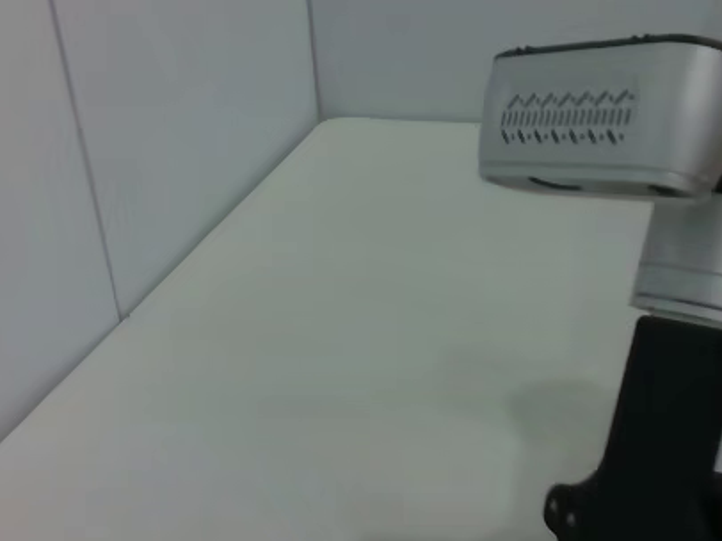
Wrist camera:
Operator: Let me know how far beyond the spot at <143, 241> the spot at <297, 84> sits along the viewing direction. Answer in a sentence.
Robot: The depth of the spot at <297, 84> exceeds that of the spot at <143, 241> by 22.8 centimetres.
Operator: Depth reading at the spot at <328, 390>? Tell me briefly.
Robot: The spot at <328, 390> sits 64.1 centimetres from the camera.
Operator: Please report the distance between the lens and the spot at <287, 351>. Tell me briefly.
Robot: The depth at the spot at <287, 351> is 68.1 centimetres.
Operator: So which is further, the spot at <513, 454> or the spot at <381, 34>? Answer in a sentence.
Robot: Measured from the camera, the farther of the spot at <513, 454> and the spot at <381, 34> is the spot at <381, 34>.
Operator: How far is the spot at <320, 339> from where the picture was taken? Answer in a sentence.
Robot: In this image, the depth of the spot at <320, 339> is roughly 69.2 centimetres.
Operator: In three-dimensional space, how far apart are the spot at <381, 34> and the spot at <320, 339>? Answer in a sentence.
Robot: The spot at <320, 339> lies at a distance from the spot at <381, 34> of about 38.5 centimetres.
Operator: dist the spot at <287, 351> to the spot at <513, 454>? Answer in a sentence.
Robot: Between the spot at <287, 351> and the spot at <513, 454>, the distance is 17.2 centimetres.
